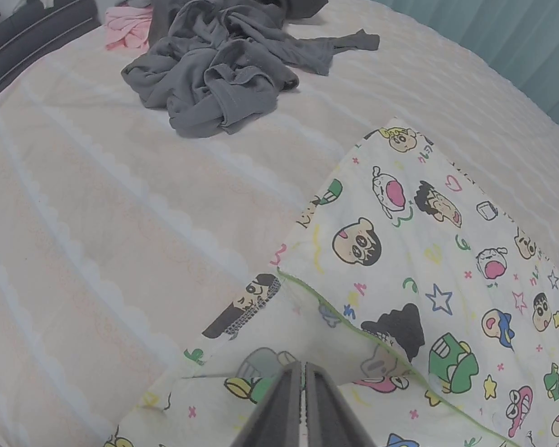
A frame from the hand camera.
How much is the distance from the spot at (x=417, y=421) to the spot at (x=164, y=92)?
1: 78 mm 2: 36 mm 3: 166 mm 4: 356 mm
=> 4
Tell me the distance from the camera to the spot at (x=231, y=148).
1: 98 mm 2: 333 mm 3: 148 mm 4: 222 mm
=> 4
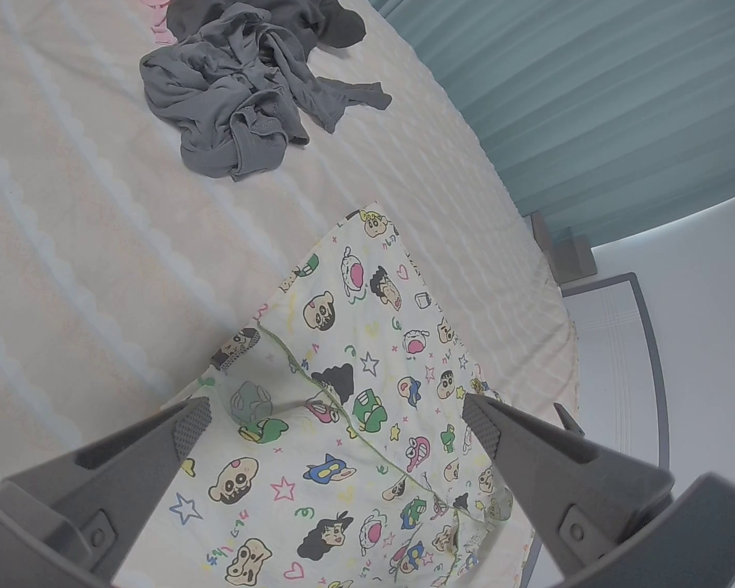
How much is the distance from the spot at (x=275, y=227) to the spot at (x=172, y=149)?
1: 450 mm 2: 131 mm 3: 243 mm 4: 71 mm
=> 2
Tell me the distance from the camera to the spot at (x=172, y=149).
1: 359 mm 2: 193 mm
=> 2
